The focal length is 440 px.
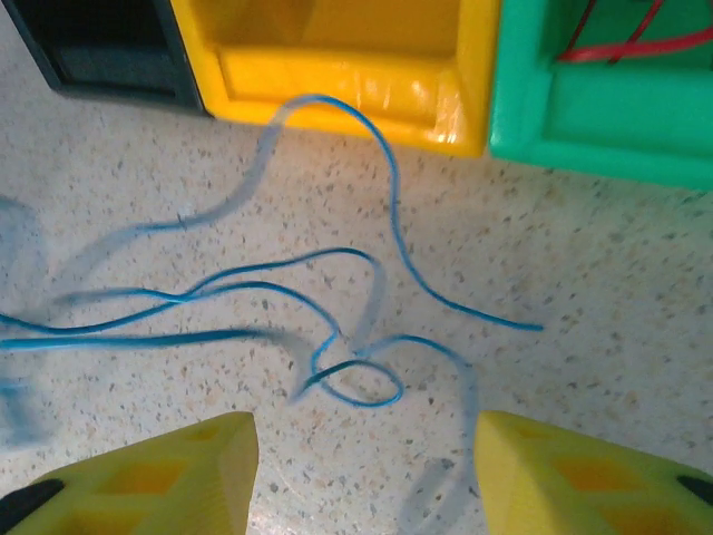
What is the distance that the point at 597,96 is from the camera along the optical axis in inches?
4.41

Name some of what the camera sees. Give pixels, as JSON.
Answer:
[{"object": "blue cable", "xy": [334, 334]}]

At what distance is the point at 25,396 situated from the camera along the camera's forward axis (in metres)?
0.241

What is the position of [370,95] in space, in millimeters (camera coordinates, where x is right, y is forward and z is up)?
(4, 147, 60)

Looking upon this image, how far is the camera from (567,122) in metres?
0.118

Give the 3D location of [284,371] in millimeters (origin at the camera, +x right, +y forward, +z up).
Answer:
(-30, 181, -41)

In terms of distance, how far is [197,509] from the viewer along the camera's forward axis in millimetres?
64

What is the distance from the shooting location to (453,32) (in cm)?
17.9

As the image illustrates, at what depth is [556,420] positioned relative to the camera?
0.457ft

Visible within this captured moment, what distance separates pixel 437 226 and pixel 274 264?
0.242 ft

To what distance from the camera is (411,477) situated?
153 mm

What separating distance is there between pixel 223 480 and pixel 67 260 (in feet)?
0.767

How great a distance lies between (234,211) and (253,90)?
0.061 m

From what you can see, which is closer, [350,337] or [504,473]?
[504,473]

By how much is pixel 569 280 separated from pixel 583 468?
88mm

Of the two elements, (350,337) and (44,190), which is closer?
(350,337)

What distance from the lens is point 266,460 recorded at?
176mm

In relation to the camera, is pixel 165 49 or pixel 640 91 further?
pixel 165 49
